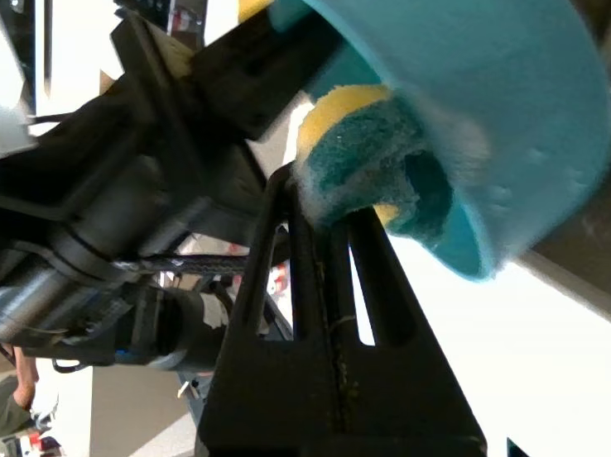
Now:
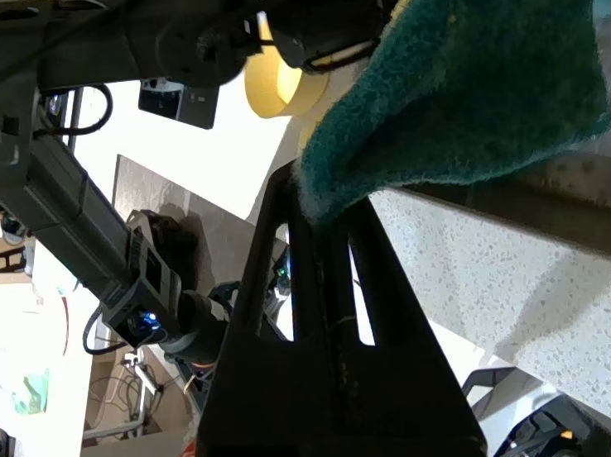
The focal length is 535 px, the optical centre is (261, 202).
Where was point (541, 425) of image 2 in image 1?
hidden
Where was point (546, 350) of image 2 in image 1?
out of view
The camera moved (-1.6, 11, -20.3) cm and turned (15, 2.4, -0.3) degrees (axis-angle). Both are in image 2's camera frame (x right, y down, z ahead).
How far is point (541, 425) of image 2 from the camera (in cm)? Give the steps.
In image 1: hidden, so can't triangulate
Depth by eye: about 100.0 cm
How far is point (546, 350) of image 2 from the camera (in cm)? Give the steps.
In image 1: out of view, so can't triangulate
Depth by eye: about 37.5 cm
